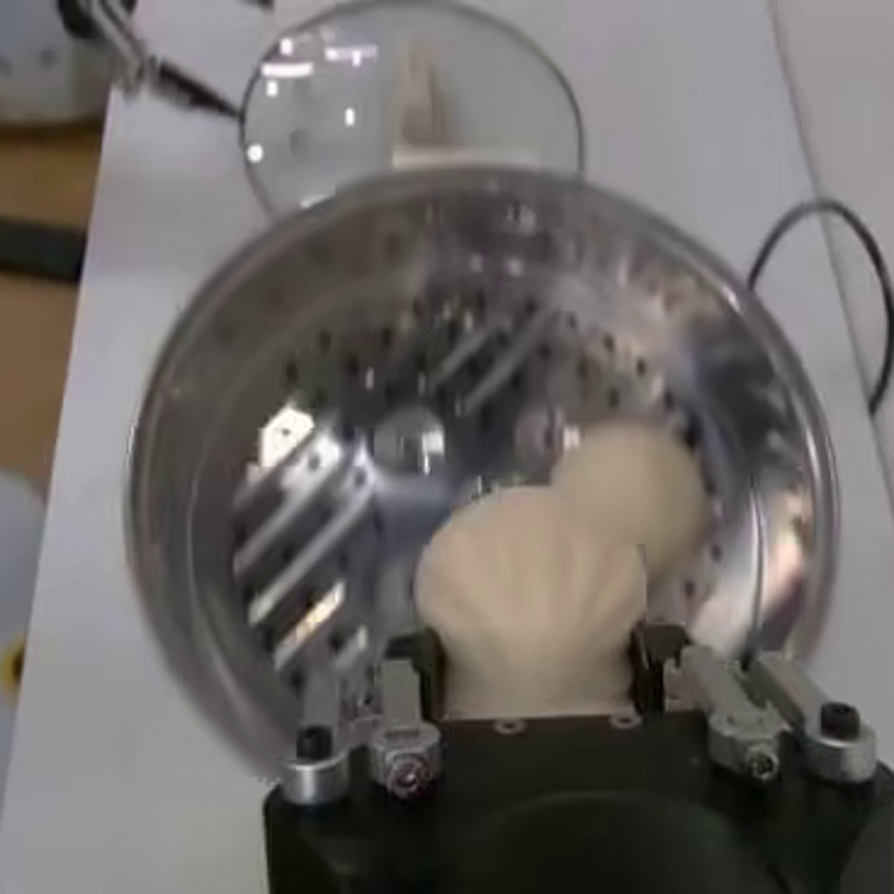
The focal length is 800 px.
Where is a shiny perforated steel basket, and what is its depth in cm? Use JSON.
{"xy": [467, 312], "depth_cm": 44.3}
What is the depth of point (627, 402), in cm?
43.2
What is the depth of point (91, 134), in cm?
150.1
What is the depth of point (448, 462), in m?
0.411
